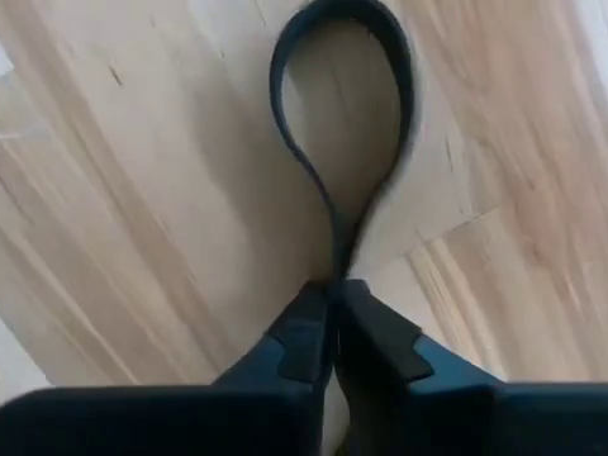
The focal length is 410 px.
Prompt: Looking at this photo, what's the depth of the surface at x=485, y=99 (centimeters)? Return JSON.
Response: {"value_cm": 9.9}

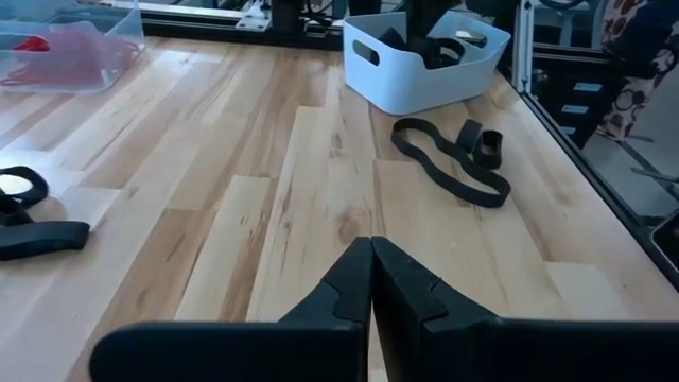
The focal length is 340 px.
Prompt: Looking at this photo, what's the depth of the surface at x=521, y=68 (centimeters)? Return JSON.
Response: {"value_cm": 51.8}

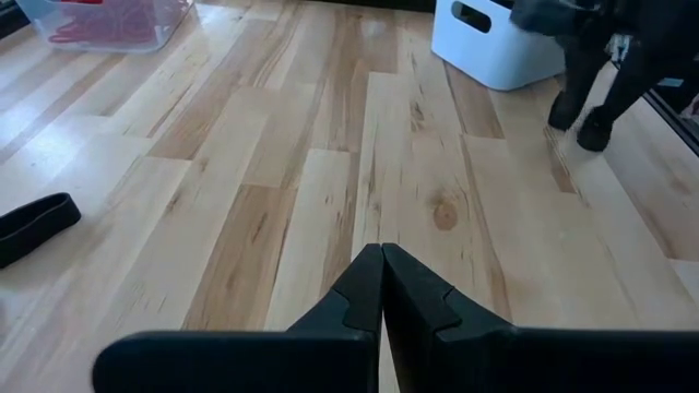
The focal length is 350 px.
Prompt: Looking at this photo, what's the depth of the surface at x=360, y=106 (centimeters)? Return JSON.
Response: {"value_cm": 34.7}

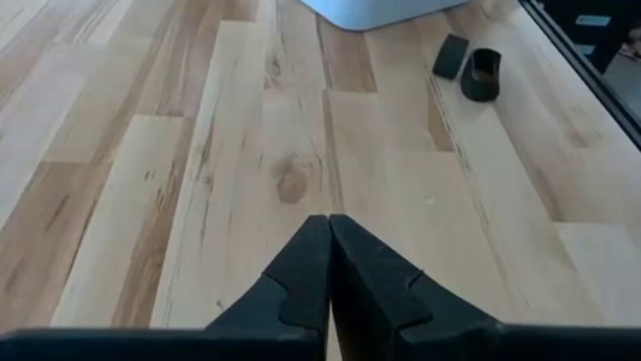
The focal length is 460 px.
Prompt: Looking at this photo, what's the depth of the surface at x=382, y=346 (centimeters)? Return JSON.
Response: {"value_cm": 6.7}

